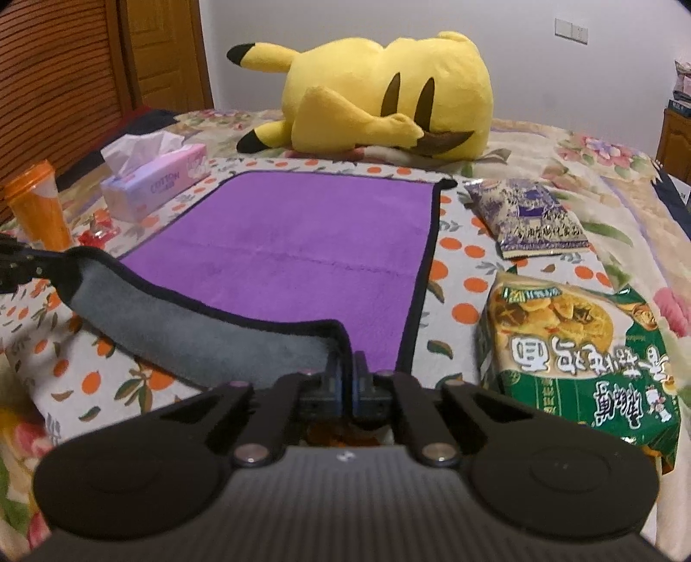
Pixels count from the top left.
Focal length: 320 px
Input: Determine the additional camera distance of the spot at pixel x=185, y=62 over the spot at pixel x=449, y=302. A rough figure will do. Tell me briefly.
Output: Estimated 1.09 metres.
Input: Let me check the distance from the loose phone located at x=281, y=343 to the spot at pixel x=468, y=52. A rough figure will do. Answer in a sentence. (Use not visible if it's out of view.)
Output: not visible
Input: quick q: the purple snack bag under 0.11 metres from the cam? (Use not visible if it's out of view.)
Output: No.
